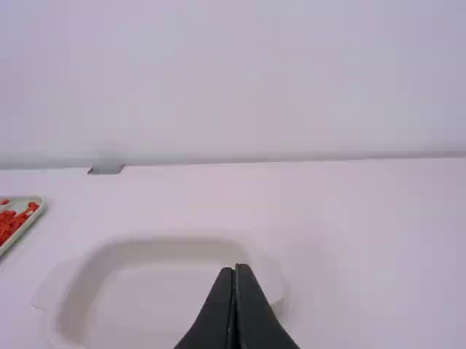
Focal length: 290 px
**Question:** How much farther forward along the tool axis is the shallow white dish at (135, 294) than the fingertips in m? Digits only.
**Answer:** 0.154

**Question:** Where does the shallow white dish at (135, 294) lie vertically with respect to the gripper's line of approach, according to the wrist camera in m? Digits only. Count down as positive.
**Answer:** +0.180

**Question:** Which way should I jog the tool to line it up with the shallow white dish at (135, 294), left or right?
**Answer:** left

